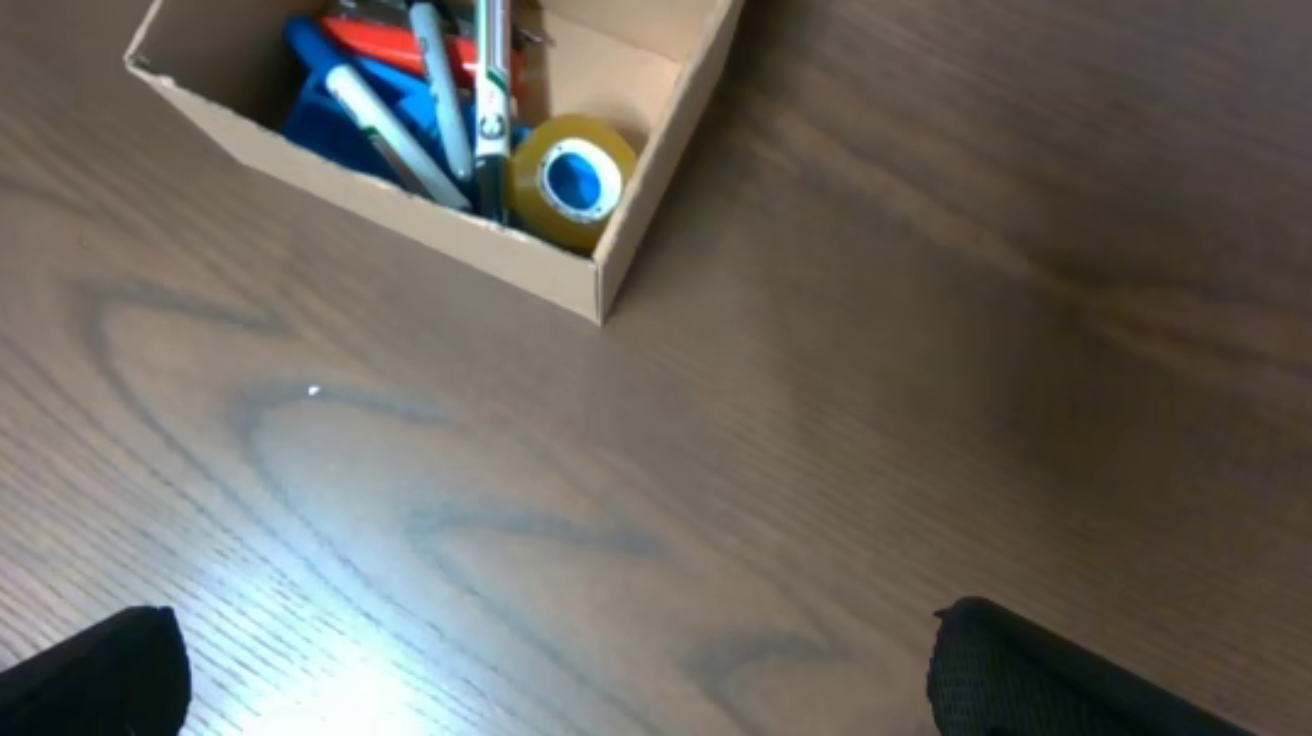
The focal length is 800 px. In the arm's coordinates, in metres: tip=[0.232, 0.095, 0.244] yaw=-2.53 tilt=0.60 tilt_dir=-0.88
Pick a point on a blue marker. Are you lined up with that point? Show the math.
Blue marker: at (396, 138)
Where the gripper would land, going straight down: (585, 549)
Offset right in the image ≈ -0.078 m
Offset up in the image ≈ 0.169 m
Image right, in the arm's axes = (cos(yaw), sin(yaw)) = (cos(-2.53), sin(-2.53)) = (-0.819, -0.574)
Image up, in the arm's axes = (-sin(yaw), cos(yaw)) = (0.574, -0.819)
Move = offset right × image right + offset up × image up = -0.078 × (-0.819, -0.574) + 0.169 × (0.574, -0.819) = (0.161, -0.094) m
Goal = tip + move = (0.232, 0.095) + (0.161, -0.094) = (0.393, 0.001) m
Distance to move = √(0.161² + (-0.094)²) = 0.186 m
Lined up (within 0.02 m)? 0.186 ≥ 0.02, so no
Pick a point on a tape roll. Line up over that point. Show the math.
Tape roll: at (575, 160)
Where the gripper would land, going straight down: (585, 549)
Offset right in the image ≈ -0.003 m
Offset up in the image ≈ 0.162 m
Image right, in the arm's axes = (cos(yaw), sin(yaw)) = (cos(-2.53), sin(-2.53)) = (-0.819, -0.574)
Image up, in the arm's axes = (-sin(yaw), cos(yaw)) = (0.574, -0.819)
Move = offset right × image right + offset up × image up = -0.003 × (-0.819, -0.574) + 0.162 × (0.574, -0.819) = (0.095, -0.131) m
Goal = tip + move = (0.232, 0.095) + (0.095, -0.131) = (0.327, -0.036) m
Distance to move = √(0.095² + (-0.131)²) = 0.162 m
Lined up already (within 0.02 m)? 0.162 ≥ 0.02, so no
